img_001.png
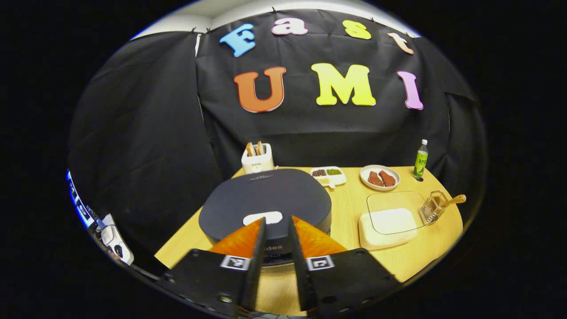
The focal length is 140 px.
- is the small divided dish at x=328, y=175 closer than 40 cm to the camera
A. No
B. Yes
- A. No
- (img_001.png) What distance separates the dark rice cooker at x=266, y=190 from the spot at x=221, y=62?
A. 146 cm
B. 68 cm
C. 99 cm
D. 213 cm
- C. 99 cm
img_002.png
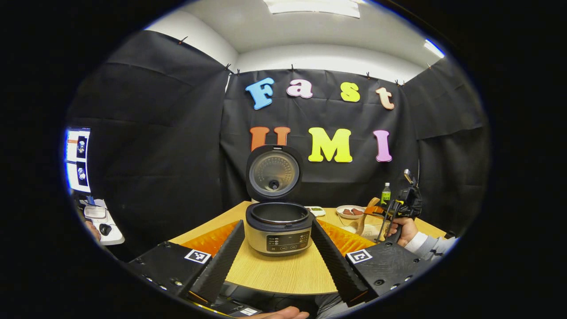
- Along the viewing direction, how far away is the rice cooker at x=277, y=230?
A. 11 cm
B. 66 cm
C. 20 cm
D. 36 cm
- D. 36 cm
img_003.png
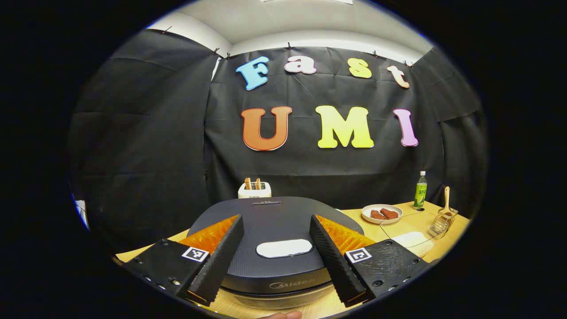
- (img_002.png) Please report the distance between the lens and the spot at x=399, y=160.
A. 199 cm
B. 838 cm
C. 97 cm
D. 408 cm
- C. 97 cm
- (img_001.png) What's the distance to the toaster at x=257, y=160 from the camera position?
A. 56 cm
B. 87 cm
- A. 56 cm
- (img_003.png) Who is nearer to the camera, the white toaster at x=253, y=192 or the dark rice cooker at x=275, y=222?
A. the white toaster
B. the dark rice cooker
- B. the dark rice cooker
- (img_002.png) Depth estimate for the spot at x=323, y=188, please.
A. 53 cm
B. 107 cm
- B. 107 cm
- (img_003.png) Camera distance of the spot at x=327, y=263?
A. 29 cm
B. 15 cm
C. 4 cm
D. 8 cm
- D. 8 cm
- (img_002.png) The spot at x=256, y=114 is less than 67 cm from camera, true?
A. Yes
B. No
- B. No
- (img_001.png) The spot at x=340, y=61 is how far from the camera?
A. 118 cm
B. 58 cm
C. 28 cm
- B. 58 cm
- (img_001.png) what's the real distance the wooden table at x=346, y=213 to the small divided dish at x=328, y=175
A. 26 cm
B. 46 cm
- A. 26 cm
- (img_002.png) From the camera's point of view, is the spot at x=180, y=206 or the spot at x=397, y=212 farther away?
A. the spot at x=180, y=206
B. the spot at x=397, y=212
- A. the spot at x=180, y=206
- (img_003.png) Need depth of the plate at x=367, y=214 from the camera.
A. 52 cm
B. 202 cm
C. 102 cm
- A. 52 cm
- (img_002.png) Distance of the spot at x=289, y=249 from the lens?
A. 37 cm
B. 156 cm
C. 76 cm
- A. 37 cm
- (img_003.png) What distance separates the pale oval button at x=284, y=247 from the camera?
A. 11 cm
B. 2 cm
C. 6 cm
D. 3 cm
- A. 11 cm
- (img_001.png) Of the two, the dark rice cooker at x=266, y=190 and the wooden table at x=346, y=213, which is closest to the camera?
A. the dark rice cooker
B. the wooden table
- A. the dark rice cooker
